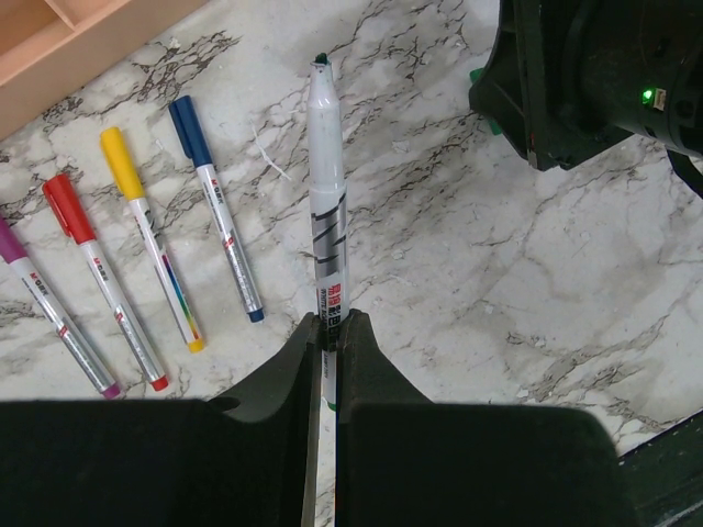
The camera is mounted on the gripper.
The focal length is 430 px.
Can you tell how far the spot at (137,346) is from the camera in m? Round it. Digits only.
0.26

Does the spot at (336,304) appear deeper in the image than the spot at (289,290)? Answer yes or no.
no

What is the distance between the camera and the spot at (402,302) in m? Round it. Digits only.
0.28

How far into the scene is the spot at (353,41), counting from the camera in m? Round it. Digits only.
0.26

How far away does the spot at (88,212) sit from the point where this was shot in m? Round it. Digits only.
0.26

